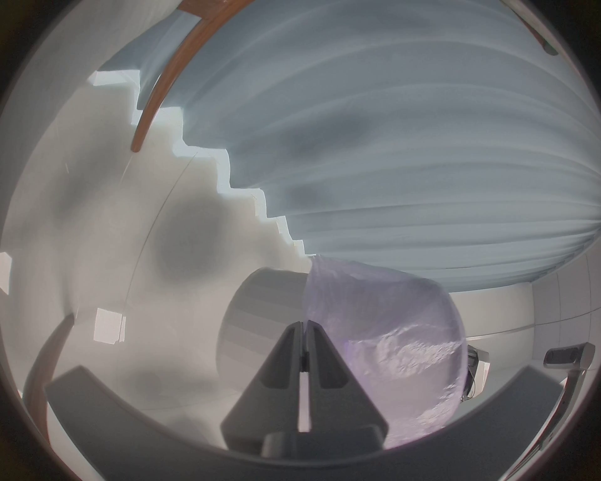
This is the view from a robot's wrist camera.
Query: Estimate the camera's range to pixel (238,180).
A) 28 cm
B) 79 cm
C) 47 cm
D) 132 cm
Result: C)
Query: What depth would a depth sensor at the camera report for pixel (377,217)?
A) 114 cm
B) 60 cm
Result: B)
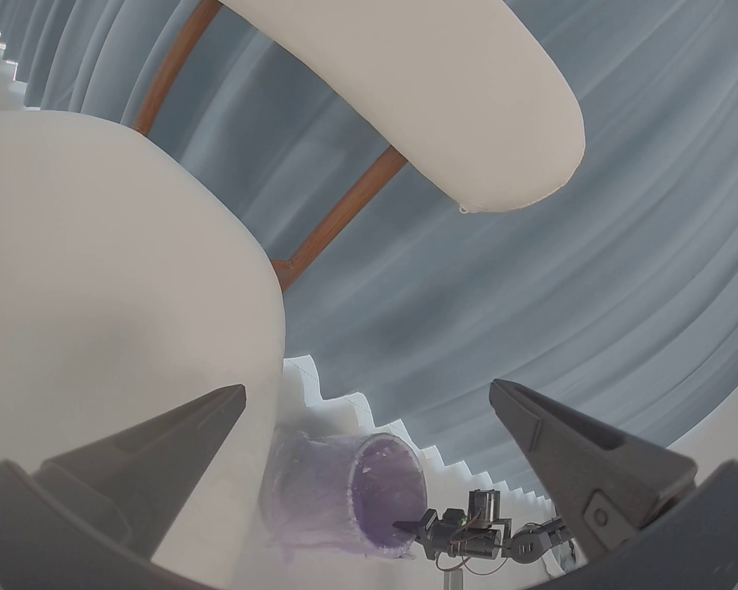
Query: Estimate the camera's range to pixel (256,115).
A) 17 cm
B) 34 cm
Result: B)
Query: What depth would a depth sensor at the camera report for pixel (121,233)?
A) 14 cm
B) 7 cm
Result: A)
